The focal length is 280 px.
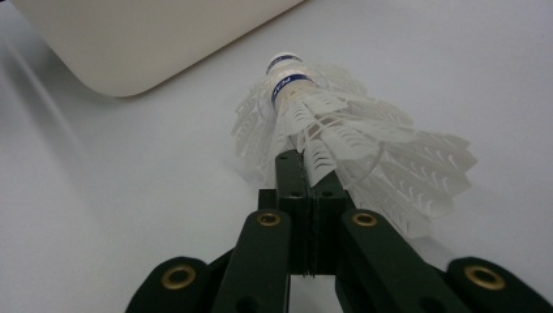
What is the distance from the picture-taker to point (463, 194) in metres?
0.121

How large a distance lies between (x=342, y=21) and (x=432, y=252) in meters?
0.195

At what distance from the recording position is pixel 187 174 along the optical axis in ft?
0.504

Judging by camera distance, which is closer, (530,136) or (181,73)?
(530,136)

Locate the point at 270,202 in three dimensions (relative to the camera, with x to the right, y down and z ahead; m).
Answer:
(-0.001, 0.014, 0.089)

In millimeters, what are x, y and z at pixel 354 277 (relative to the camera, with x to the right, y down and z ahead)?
(18, 28, 66)

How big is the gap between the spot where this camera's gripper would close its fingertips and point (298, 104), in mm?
30

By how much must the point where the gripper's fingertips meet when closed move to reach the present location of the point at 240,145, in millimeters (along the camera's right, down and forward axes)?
(-29, -15, 47)

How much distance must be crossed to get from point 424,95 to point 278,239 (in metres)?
0.151

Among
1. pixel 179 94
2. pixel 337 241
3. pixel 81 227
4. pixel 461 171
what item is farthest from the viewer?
pixel 179 94

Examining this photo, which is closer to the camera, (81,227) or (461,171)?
(461,171)

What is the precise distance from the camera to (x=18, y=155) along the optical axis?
175mm

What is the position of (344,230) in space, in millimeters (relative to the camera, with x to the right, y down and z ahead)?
(17, 18, 68)

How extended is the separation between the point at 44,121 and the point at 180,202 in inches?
5.05

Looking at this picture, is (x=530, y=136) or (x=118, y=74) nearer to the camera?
(x=530, y=136)

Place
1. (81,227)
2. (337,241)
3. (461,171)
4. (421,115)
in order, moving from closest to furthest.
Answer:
(337,241) → (461,171) → (81,227) → (421,115)

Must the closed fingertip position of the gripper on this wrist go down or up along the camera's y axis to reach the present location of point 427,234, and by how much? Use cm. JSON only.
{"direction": "down", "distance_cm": 2.0}

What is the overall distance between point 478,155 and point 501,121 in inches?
1.19

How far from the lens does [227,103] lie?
0.184m

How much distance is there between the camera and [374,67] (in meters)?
0.192

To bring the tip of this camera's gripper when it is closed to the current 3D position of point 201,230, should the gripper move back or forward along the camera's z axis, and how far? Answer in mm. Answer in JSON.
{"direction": "forward", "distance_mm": 21}

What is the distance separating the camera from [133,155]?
165 millimetres

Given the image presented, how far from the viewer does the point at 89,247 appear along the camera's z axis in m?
0.133

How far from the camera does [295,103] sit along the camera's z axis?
0.120m

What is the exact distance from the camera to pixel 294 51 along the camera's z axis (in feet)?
0.696

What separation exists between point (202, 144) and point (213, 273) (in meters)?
0.114

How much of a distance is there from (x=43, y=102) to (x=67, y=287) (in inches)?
5.86
